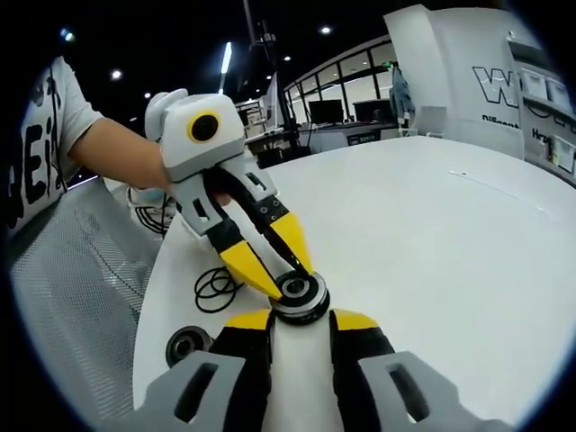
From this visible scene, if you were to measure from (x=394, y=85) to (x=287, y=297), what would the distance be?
244.7 cm

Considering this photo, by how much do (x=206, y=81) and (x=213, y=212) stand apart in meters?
4.363

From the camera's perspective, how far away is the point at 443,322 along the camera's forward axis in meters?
0.085

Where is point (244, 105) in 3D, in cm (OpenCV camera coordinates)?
(-142.1, -309.7, 433.0)

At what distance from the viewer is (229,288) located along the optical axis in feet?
0.539

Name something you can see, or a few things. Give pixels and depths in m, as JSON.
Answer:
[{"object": "wheel", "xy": [299, 292], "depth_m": 0.123}]

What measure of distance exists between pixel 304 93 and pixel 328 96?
839 millimetres

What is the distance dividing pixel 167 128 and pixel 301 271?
0.491 feet

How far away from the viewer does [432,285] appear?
0.114 meters

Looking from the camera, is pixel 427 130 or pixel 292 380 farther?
pixel 427 130

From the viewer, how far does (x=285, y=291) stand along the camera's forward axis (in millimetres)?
125

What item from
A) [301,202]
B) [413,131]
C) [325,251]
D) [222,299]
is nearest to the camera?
[222,299]

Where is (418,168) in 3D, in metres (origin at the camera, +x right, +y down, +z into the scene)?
(0.268, -0.114, 0.349)

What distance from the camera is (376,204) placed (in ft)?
0.807

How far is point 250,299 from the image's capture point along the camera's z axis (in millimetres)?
148

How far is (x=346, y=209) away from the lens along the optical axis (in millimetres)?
251

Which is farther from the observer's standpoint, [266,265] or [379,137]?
[379,137]

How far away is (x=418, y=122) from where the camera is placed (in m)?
1.693
